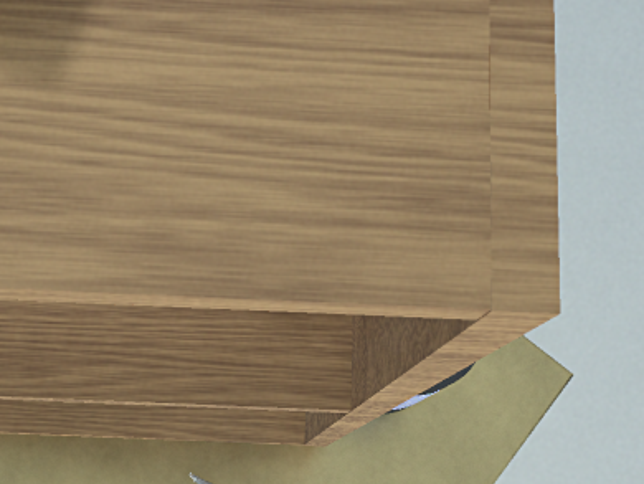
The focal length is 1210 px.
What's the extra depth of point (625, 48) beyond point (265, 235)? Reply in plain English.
Roughly 61.4 inches.
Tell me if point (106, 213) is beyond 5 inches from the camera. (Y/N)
Y
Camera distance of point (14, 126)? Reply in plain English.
That's 11.7 inches.
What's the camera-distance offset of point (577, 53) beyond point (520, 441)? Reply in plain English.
Point (577, 53) is farther by 36.2 inches.
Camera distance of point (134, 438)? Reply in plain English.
The camera is 35.5 inches from point (134, 438).
